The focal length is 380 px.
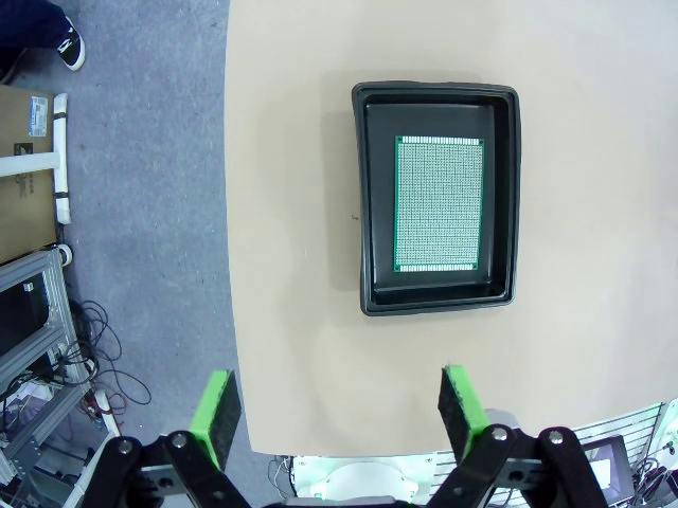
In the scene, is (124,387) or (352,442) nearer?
(352,442)

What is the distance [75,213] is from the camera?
1200 mm

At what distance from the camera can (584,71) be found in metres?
0.291

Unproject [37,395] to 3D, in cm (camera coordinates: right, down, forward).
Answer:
(-136.9, 61.9, 126.4)

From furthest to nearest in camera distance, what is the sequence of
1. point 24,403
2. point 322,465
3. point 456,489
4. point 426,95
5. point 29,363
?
point 24,403 → point 29,363 → point 322,465 → point 426,95 → point 456,489

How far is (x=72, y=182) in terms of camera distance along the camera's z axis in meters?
1.168

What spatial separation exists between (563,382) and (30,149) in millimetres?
1545

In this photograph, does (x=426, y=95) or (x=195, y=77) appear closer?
(x=426, y=95)

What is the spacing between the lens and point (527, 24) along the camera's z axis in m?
0.280

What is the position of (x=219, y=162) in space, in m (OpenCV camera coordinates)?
(-0.384, -0.312, 1.165)

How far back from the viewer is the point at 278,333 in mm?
357

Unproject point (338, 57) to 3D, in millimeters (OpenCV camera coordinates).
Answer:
(0, -170, 291)

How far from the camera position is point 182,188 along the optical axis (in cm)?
118.7

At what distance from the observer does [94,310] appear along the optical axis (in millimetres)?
1314

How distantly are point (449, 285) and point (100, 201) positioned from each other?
4.299ft

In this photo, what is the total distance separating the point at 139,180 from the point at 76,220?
0.335 metres

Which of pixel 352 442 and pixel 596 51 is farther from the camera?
pixel 352 442

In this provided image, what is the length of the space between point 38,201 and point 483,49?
1.453 meters

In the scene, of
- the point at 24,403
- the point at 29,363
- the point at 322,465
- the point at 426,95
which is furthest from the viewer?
the point at 24,403

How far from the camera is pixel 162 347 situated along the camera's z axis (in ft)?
4.445

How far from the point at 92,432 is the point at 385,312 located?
1.970 meters

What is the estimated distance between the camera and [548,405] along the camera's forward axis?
393 millimetres

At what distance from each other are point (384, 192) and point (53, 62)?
1.512m
